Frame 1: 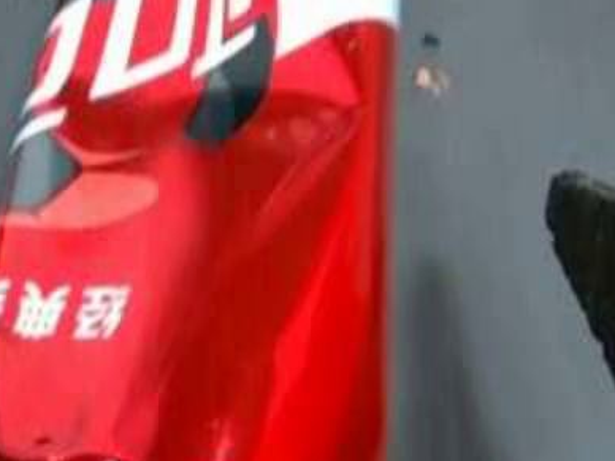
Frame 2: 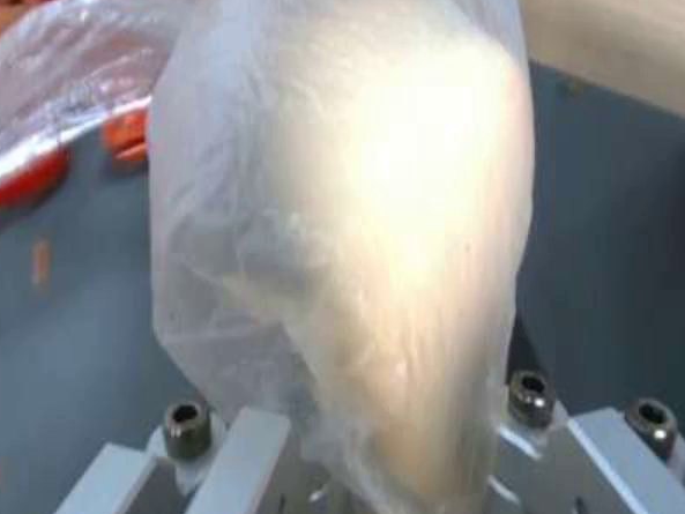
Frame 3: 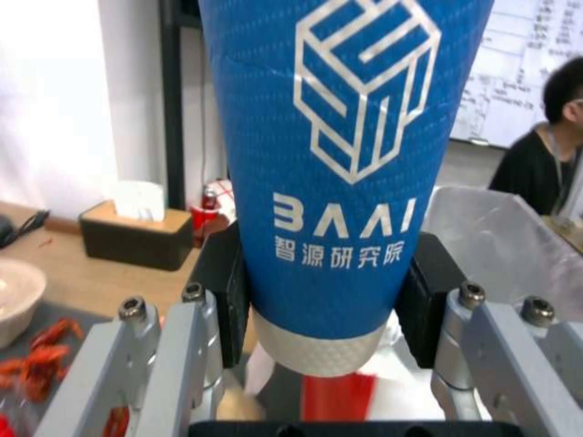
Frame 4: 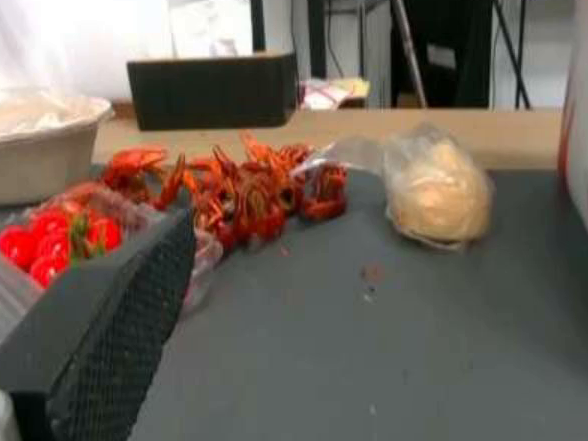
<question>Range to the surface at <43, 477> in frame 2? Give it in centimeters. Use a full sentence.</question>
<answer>The camera sees the surface at <43, 477> in frame 2 at a depth of 16.4 cm.</answer>
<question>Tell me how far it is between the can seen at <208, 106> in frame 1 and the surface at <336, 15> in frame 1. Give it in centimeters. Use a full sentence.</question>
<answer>Measured in 3D, the distance from the can seen at <208, 106> in frame 1 to the surface at <336, 15> in frame 1 is 2.2 cm.</answer>
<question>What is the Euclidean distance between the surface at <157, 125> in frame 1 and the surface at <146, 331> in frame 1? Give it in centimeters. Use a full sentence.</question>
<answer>The real-world distance between the surface at <157, 125> in frame 1 and the surface at <146, 331> in frame 1 is approximately 2.3 cm.</answer>
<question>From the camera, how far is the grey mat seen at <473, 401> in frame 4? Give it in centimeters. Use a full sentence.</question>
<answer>The camera is separated from the grey mat seen at <473, 401> in frame 4 by 24.3 cm.</answer>
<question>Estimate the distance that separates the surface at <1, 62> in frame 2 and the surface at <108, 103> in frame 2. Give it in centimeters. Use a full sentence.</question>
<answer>A straight line from the surface at <1, 62> in frame 2 to the surface at <108, 103> in frame 2 would be 3.8 cm long.</answer>
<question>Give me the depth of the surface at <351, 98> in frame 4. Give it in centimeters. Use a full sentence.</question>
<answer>The picture puts the surface at <351, 98> in frame 4 at a depth of 129.0 cm.</answer>
